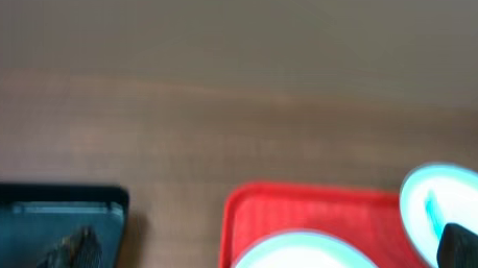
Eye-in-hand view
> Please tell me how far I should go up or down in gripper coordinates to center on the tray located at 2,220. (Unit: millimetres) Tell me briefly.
It's 187 mm down in the gripper's frame.
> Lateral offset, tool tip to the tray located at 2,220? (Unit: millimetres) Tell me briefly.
Just about 295 mm left.
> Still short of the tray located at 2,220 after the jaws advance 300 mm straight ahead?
no
